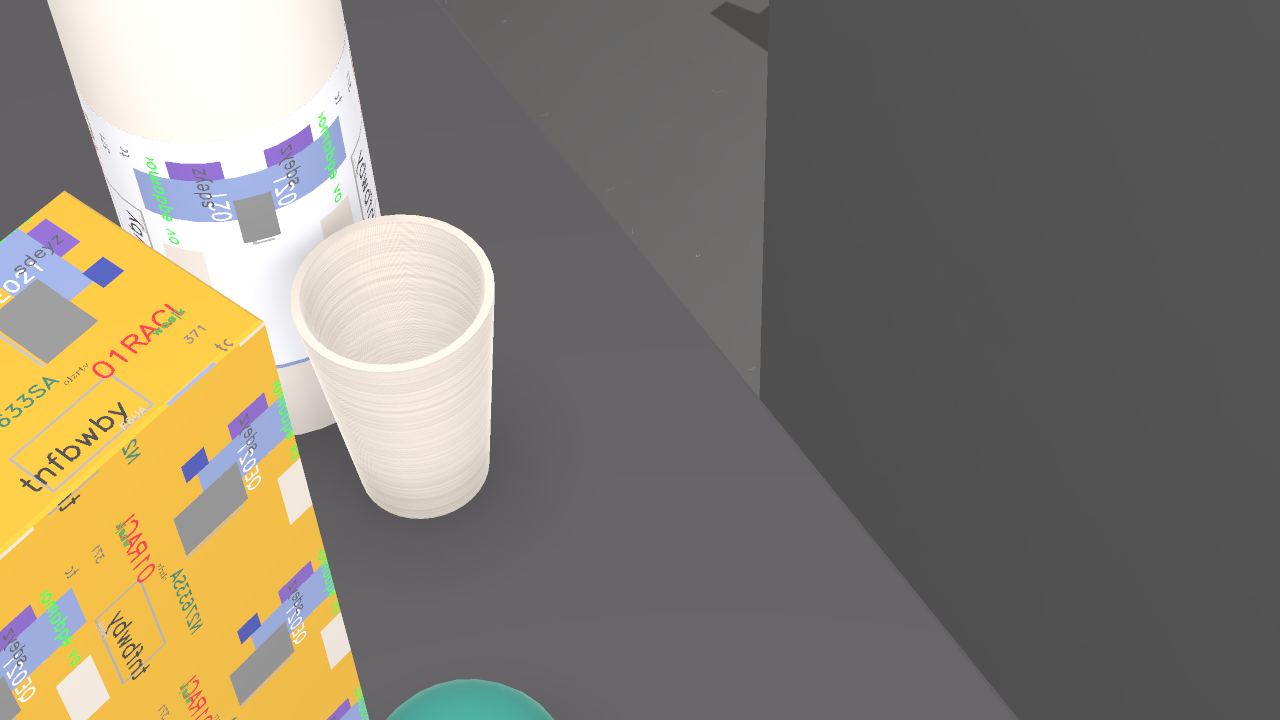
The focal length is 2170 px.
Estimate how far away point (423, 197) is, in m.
0.863
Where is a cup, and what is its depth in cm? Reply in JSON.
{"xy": [398, 318], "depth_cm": 75.6}
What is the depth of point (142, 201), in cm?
70.1
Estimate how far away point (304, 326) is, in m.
0.697
